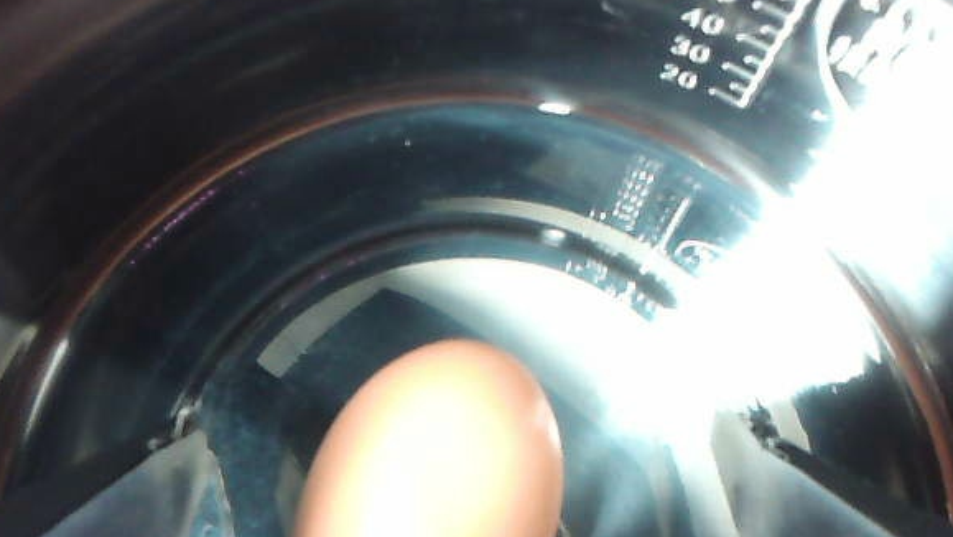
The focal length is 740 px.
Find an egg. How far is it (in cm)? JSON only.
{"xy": [428, 506], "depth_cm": 10.5}
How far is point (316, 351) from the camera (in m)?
0.174
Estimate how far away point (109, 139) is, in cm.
13.3
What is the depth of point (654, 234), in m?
0.169
